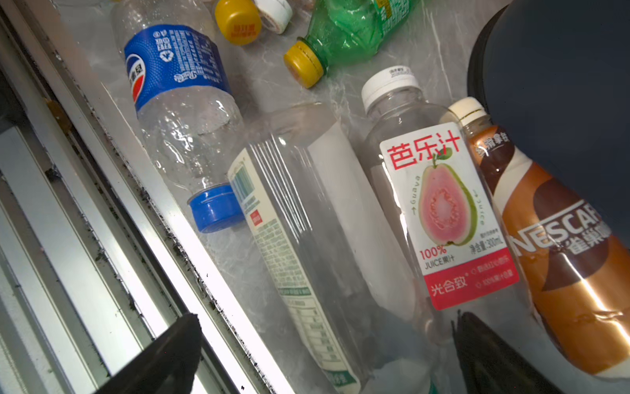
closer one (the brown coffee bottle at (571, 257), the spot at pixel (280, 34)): brown coffee bottle at (571, 257)
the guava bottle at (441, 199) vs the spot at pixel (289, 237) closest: spot at pixel (289, 237)
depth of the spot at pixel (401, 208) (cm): 15.1
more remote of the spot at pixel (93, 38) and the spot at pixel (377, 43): spot at pixel (93, 38)
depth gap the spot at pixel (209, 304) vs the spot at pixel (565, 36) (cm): 5.7
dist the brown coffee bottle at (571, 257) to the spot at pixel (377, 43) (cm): 17.2
